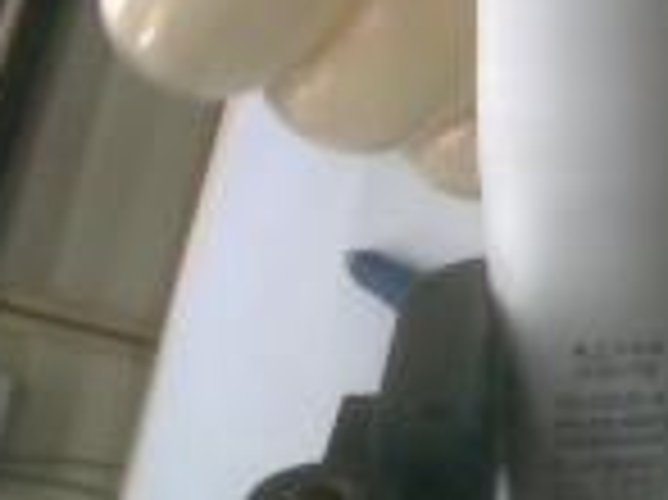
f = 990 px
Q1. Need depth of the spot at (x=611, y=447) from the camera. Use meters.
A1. The spot at (x=611, y=447) sits about 0.086 m away.

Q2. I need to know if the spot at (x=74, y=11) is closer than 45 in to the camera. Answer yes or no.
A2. No.

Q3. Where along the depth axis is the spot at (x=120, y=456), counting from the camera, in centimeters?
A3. Depth: 156.0 cm.

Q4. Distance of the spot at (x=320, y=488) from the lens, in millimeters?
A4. Around 71 mm.

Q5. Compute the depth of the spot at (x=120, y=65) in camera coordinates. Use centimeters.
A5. Somewhere near 168.3 cm.

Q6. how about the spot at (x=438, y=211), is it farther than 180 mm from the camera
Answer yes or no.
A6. Yes.

